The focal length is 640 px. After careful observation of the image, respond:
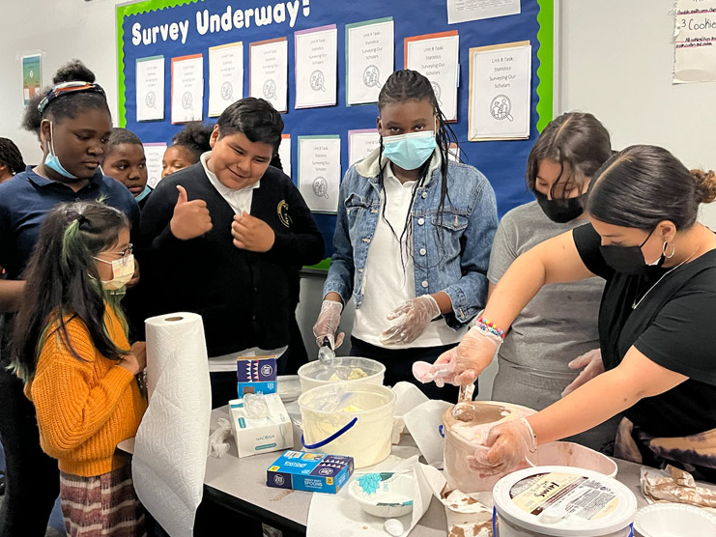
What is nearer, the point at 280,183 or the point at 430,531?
the point at 430,531

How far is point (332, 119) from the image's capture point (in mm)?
2757

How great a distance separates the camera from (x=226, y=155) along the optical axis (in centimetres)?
206

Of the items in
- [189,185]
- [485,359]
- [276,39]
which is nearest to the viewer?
[485,359]

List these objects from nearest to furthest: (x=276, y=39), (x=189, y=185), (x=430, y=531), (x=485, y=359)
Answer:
(x=430, y=531) → (x=485, y=359) → (x=189, y=185) → (x=276, y=39)

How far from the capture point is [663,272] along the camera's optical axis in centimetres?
125

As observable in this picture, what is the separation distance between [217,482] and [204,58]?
2.38 meters

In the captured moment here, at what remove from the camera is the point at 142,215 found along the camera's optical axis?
2.14m

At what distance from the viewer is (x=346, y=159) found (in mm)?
2732

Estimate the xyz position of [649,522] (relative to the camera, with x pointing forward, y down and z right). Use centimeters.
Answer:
(107, 44, 50)

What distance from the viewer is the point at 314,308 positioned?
295cm

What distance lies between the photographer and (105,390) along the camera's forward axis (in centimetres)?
153

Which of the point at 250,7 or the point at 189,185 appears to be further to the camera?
the point at 250,7

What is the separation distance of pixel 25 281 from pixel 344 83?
1.51 m

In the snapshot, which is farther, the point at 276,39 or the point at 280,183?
the point at 276,39

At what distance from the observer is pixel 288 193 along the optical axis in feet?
7.54

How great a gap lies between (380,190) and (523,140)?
573 millimetres

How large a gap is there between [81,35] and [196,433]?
3168 mm

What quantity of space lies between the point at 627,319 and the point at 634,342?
10 centimetres

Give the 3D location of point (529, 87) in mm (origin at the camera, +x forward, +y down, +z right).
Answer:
(2181, -626, 591)

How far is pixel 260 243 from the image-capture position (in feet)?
6.85

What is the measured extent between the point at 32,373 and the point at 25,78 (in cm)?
333

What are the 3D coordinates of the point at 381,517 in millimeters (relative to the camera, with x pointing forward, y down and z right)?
(1200, 465, 44)
